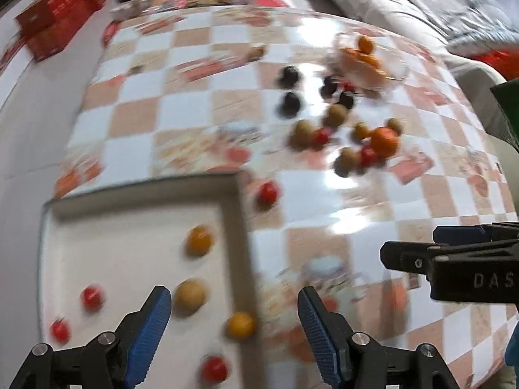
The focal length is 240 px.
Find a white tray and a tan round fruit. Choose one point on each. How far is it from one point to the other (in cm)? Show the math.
White tray: pixel (120, 237), depth ≈ 22.3 cm
Tan round fruit: pixel (191, 295), depth ≈ 18.3 cm
Offset in the image plane ≈ 8.9 cm
Depth offset = 22.3 - 18.3 = 4.0 cm
Total distance = sqrt(offset in the image plane^2 + depth offset^2) = sqrt(8.9^2 + 4.0^2) = 9.8 cm
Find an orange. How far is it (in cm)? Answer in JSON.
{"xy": [384, 141], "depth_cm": 22.9}
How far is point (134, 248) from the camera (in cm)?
21.9
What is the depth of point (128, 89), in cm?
28.5
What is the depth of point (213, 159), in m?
0.251
